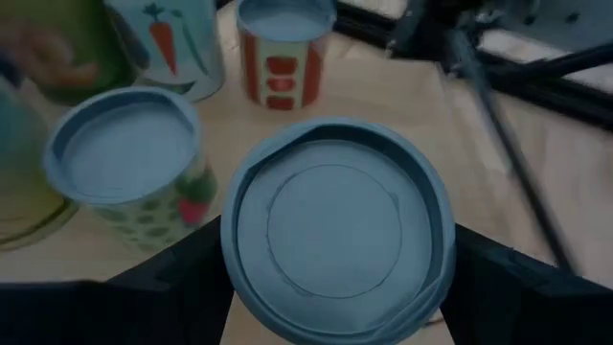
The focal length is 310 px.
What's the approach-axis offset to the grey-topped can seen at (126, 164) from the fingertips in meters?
about 0.033 meters

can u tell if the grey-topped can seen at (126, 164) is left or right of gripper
left

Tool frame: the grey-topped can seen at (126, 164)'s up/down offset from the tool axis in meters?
up: 0.013 meters

